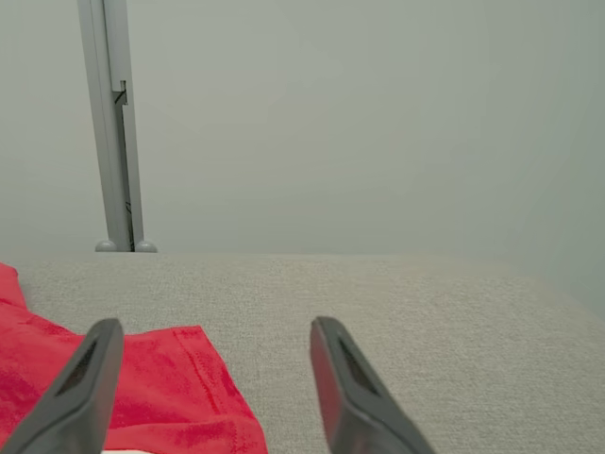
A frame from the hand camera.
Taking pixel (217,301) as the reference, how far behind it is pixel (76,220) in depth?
I'd say 397 millimeters.
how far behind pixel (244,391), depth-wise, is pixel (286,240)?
Just about 571 millimeters.
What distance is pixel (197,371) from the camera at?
Maybe 262 millimeters.
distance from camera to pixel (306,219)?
Roughly 833 millimeters from the viewpoint.
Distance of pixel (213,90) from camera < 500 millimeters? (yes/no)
no
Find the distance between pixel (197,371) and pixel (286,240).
I get 584 millimeters.
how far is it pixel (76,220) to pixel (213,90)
Roughly 322 millimeters in a straight line.
